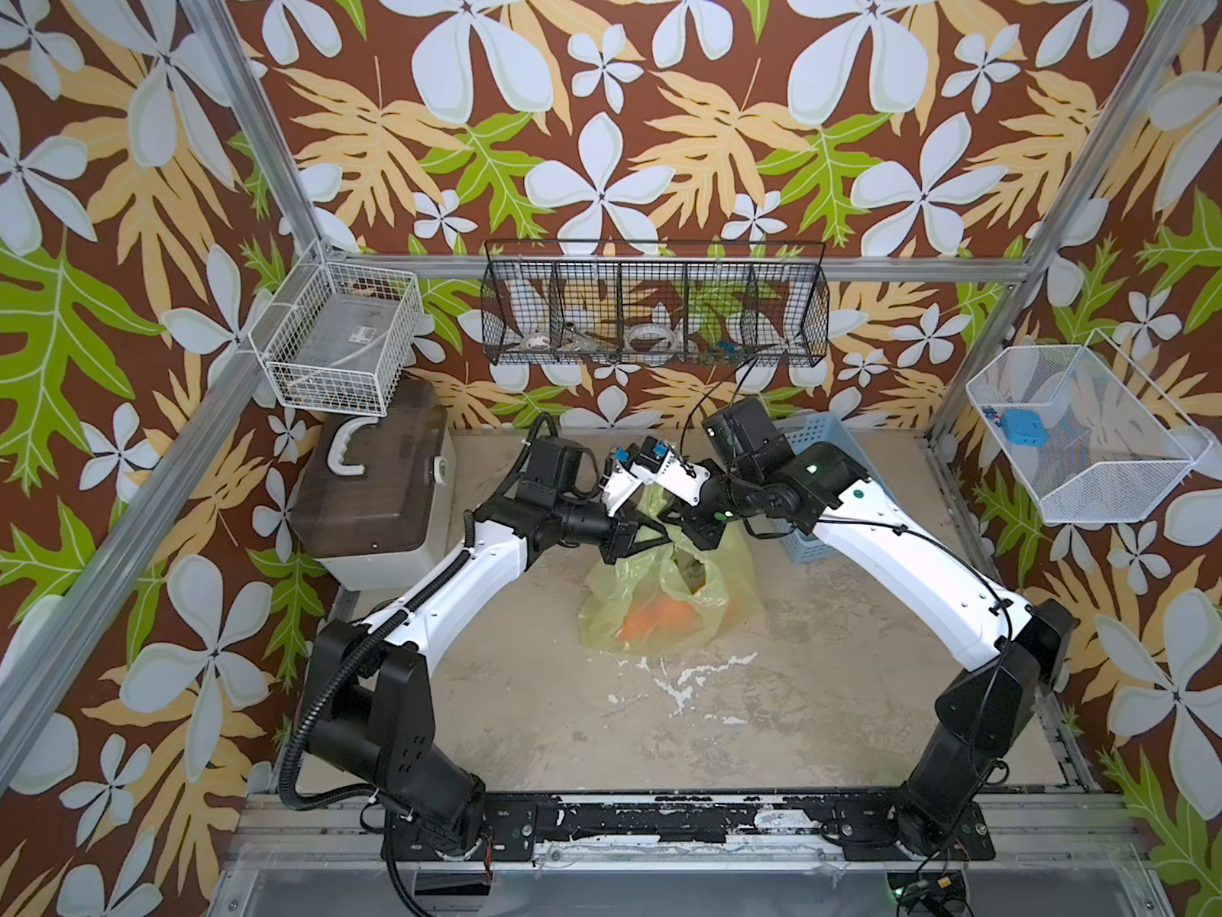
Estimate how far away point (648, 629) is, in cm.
85.0
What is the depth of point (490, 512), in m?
0.619
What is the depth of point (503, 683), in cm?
88.6
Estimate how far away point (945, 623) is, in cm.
47.9
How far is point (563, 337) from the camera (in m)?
1.001
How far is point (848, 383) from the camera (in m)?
1.163
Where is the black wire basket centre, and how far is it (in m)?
(622, 304), 0.988 m
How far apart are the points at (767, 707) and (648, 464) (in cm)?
46.5
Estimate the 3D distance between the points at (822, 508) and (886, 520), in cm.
5.6
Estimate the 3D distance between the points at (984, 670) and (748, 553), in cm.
42.0
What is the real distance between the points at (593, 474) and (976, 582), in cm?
42.3
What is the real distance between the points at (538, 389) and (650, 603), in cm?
56.6
